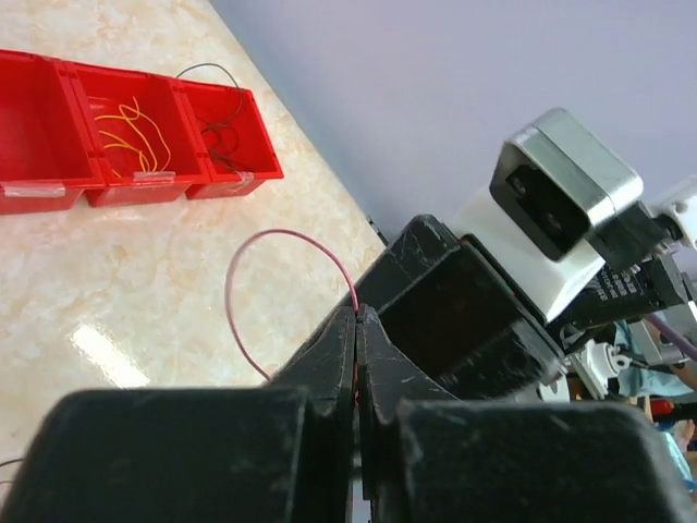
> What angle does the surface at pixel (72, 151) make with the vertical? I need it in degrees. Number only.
3
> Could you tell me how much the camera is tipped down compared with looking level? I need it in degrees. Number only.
40
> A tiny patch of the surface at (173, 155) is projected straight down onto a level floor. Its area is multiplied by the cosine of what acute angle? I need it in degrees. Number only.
86
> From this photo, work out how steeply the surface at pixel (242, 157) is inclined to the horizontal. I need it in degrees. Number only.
80
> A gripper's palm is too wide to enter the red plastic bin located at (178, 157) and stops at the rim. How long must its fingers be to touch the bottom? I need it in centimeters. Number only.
7.8
